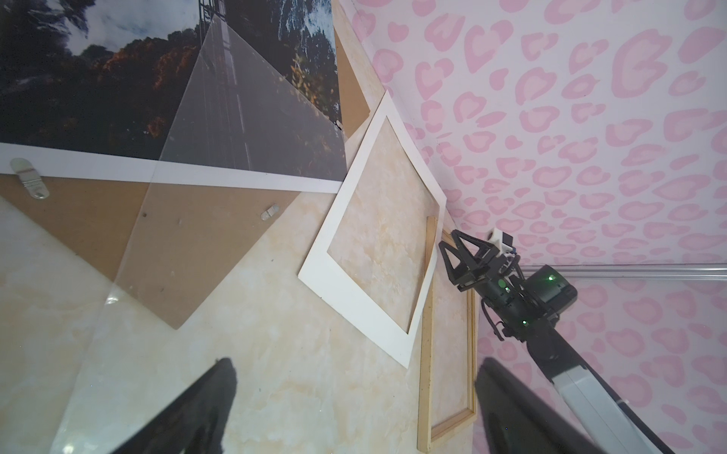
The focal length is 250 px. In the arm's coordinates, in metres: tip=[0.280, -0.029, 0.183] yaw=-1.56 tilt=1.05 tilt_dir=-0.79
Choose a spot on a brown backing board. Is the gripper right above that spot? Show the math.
Brown backing board: at (86, 212)
Spot straight below the gripper: (175, 323)
Gap right in the picture ≈ -0.058 m
Gap up in the picture ≈ 0.073 m
Picture right, in the arm's axes = (cos(yaw), sin(yaw)) = (cos(-1.56), sin(-1.56)) = (0.011, -1.000)
Picture up, in the arm's axes = (-sin(yaw), cos(yaw)) = (1.000, 0.011)
Move = gap right * picture right + gap up * picture up = -0.058 * (0.011, -1.000) + 0.073 * (1.000, 0.011) = (0.072, 0.059) m
Target = tip + move = (0.280, -0.029) + (0.072, 0.059) = (0.352, 0.030) m
Distance to move = sqrt(0.072^2 + 0.059^2) = 0.093 m
Lined up (within 0.02 m)? 0.093 >= 0.02, so no
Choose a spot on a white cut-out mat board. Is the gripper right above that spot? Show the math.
White cut-out mat board: at (314, 271)
Spot straight below the gripper: (175, 323)
Gap right in the picture ≈ 0.144 m
Gap up in the picture ≈ 0.039 m
Picture right, in the arm's axes = (cos(yaw), sin(yaw)) = (cos(-1.56), sin(-1.56)) = (0.011, -1.000)
Picture up, in the arm's axes = (-sin(yaw), cos(yaw)) = (1.000, 0.011)
Move = gap right * picture right + gap up * picture up = 0.144 * (0.011, -1.000) + 0.039 * (1.000, 0.011) = (0.041, -0.144) m
Target = tip + move = (0.280, -0.029) + (0.041, -0.144) = (0.321, -0.173) m
Distance to move = sqrt(0.041^2 + (-0.144)^2) = 0.150 m
Lined up (within 0.02 m)? 0.150 >= 0.02, so no
